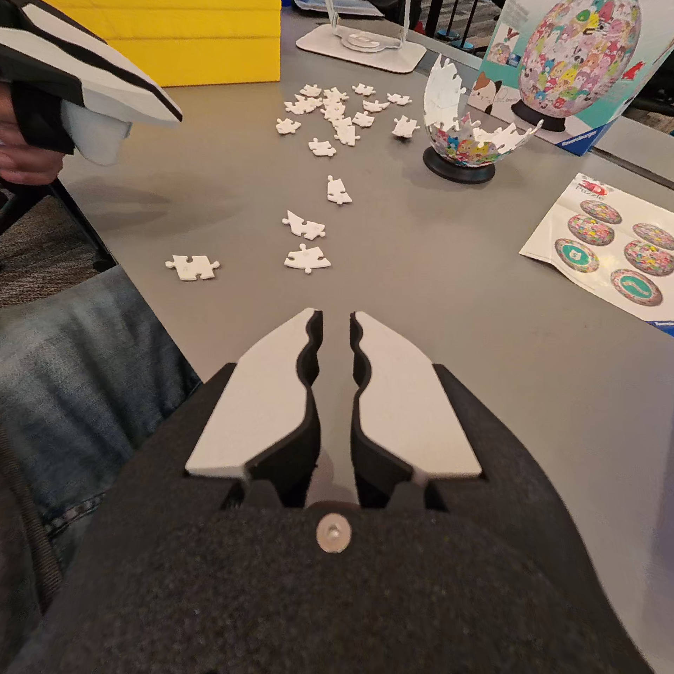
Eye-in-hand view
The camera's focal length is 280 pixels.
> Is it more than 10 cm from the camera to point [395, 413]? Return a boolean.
False
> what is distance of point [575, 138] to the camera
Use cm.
38.6
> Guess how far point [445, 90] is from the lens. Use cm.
33.3
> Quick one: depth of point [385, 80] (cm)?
47.9
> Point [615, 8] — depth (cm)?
30.6
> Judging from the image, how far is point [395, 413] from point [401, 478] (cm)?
1.6
